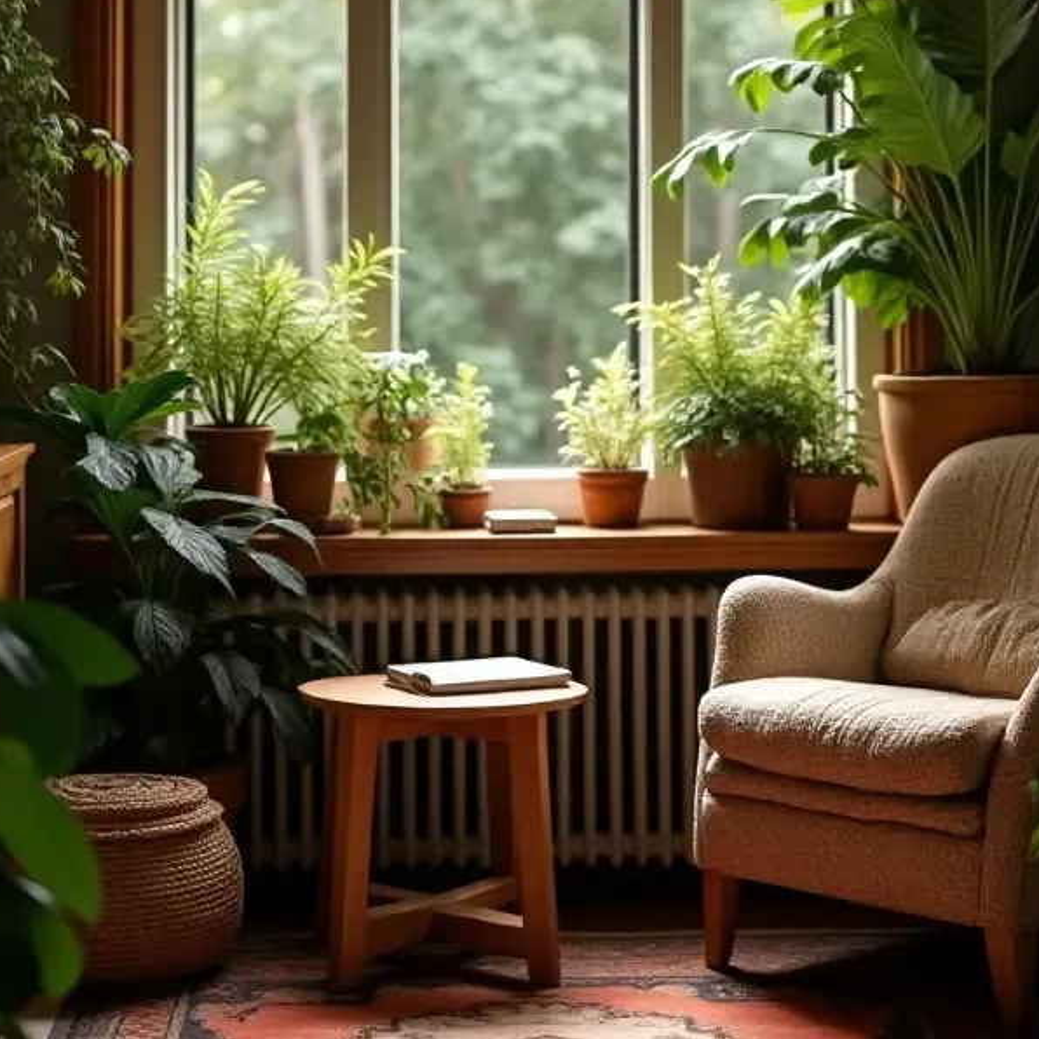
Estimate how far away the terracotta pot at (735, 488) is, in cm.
488.7
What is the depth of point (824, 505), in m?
4.887
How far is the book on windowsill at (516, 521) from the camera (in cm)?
488.7
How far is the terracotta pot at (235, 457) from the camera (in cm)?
481.2
